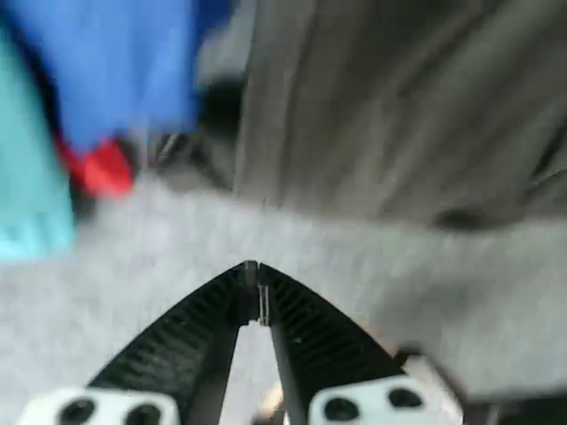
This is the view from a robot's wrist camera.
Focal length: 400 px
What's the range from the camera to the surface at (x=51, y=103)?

It's about 15.9 cm away.

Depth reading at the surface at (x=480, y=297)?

That's 21.5 cm.

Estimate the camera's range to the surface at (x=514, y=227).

The depth is 19.7 cm.

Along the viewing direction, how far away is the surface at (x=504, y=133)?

Close to 17.6 cm.

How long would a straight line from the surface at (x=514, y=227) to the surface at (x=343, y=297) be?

Looks like 9.1 cm.

